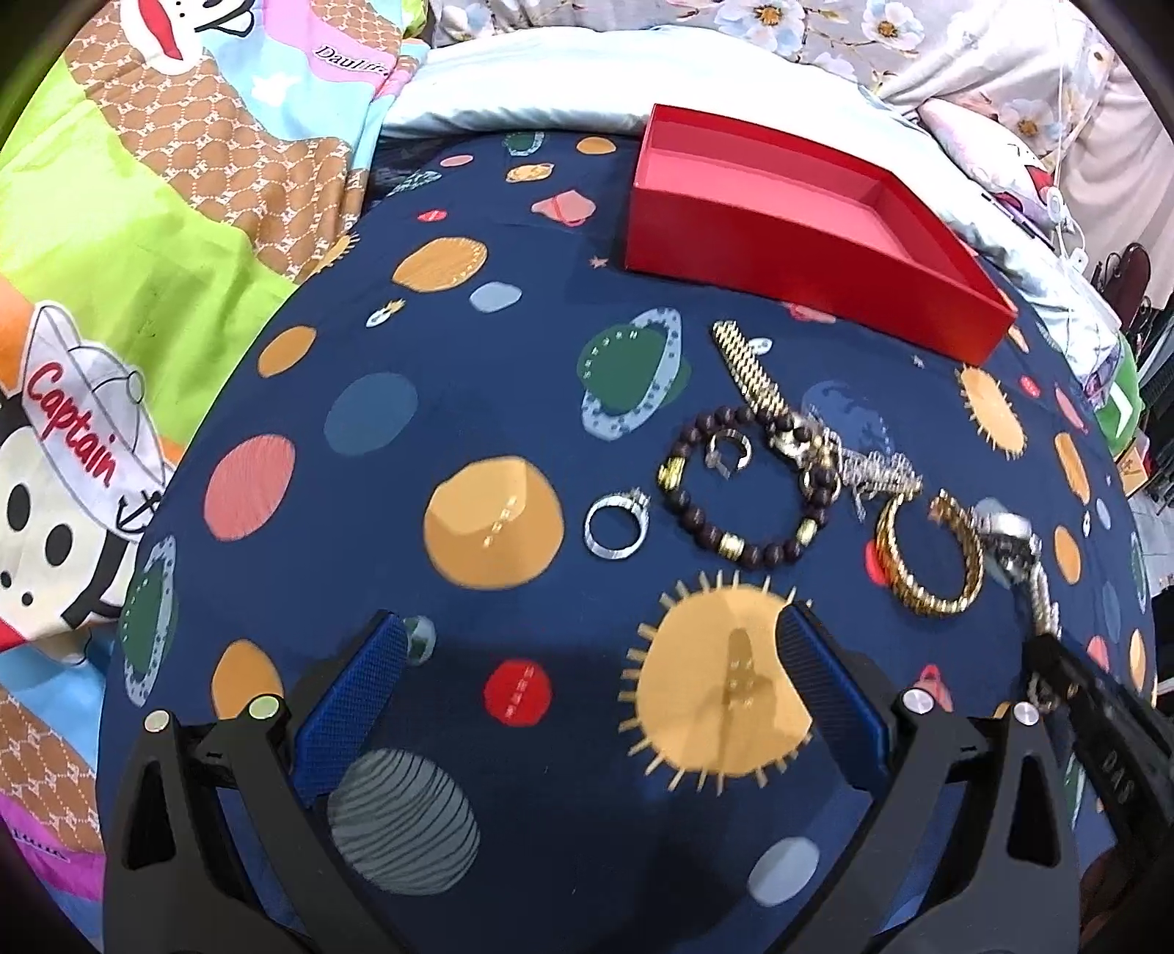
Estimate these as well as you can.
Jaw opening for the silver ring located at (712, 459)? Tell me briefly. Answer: Somewhere near 1.7 centimeters.
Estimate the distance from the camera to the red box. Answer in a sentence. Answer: It's roughly 17.2 centimeters from the lens.
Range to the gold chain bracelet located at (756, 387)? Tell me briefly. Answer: Roughly 18.1 centimeters.
